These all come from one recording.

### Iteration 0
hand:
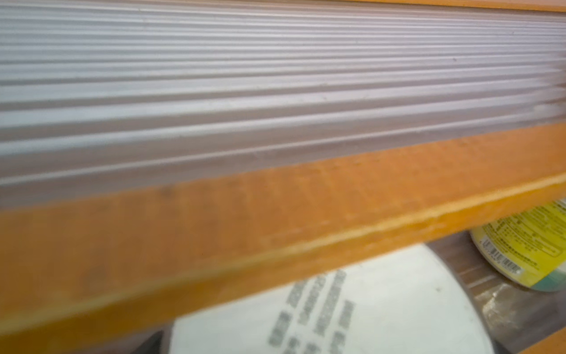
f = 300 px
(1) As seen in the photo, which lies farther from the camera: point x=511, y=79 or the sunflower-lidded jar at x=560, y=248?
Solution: the sunflower-lidded jar at x=560, y=248

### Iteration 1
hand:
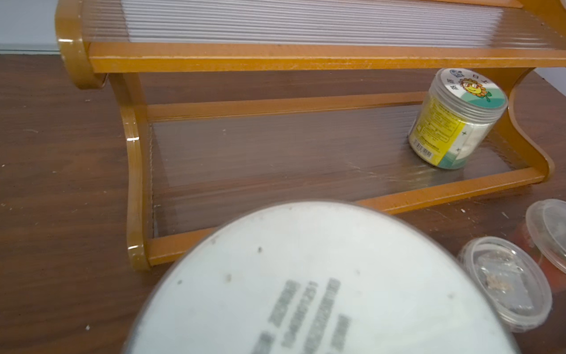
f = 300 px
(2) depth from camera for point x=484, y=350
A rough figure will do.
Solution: 6 cm
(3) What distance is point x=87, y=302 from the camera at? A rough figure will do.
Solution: 25 cm

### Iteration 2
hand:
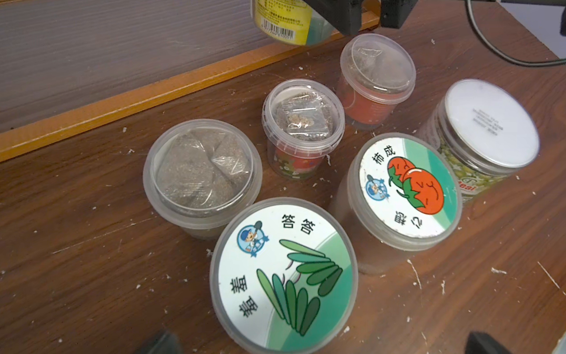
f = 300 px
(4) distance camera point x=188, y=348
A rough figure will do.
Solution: 23 cm
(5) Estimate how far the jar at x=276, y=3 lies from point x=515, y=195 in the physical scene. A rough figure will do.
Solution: 32 cm
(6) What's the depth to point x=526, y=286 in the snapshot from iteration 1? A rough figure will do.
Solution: 22 cm
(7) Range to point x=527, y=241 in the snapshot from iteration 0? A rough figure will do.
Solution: 18 cm

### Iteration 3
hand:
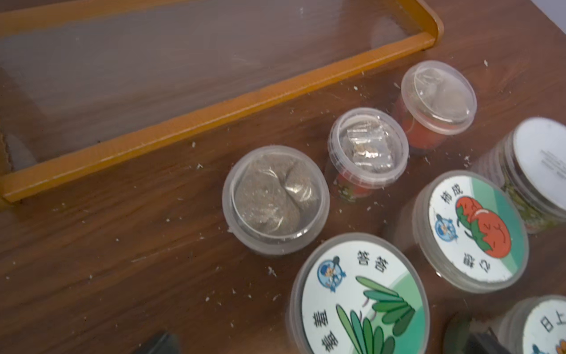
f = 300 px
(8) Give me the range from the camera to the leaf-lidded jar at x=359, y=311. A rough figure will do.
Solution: 17 cm
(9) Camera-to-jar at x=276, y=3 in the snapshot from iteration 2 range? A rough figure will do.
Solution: 26 cm
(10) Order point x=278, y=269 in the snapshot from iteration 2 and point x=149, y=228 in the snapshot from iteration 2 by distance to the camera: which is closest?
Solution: point x=278, y=269 in the snapshot from iteration 2
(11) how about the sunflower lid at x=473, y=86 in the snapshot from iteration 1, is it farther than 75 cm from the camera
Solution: nope
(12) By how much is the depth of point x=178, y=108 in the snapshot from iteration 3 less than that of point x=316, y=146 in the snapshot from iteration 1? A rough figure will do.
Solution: 6 cm
